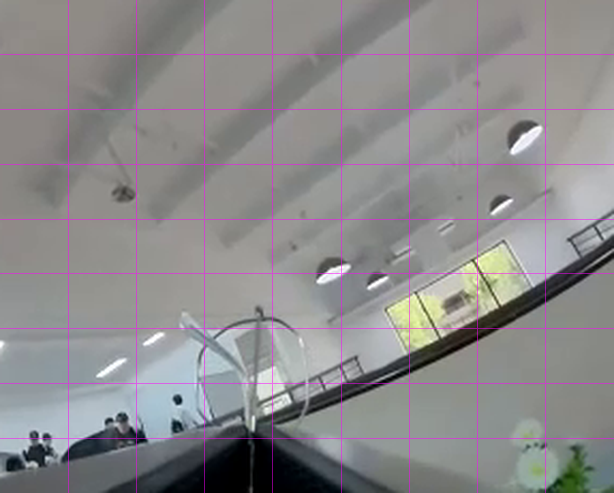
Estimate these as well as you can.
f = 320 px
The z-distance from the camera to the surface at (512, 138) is 3.5 m.
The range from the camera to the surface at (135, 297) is 3.2 m.
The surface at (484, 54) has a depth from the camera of 3.7 m.
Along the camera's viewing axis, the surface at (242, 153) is 3.6 m out.
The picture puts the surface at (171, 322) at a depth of 3.5 m.
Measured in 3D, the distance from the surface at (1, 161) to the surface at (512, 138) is 5.2 m.
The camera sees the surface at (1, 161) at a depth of 2.0 m.
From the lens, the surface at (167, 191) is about 3.6 m away.
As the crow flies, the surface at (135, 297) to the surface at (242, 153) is 2.0 m.
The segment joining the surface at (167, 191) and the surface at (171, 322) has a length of 1.6 m.
